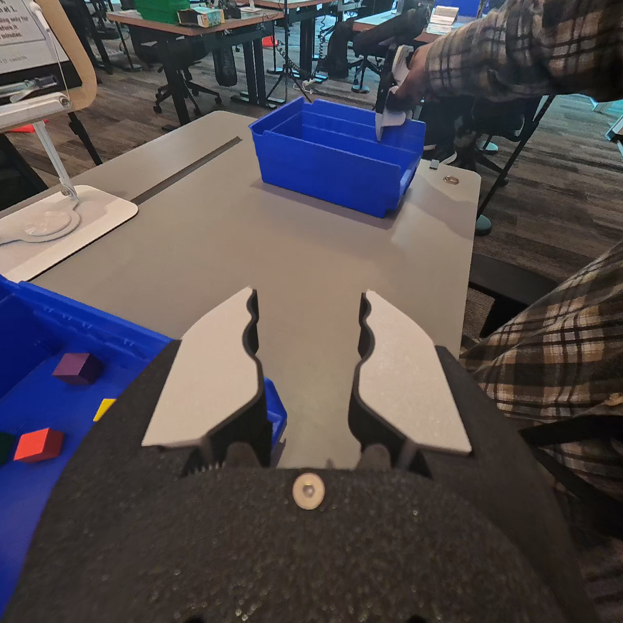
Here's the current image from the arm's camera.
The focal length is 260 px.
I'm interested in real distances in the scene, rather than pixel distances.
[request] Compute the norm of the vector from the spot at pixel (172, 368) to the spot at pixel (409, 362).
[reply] Close to 7.4 centimeters.
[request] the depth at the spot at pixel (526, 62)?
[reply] About 34.1 centimeters from the camera.
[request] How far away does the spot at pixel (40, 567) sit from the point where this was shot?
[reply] Close to 4.3 centimeters.
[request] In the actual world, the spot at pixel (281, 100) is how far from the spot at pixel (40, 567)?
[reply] Around 379.8 centimeters, point to point.
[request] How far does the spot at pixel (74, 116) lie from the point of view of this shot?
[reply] Estimated at 102.2 centimeters.
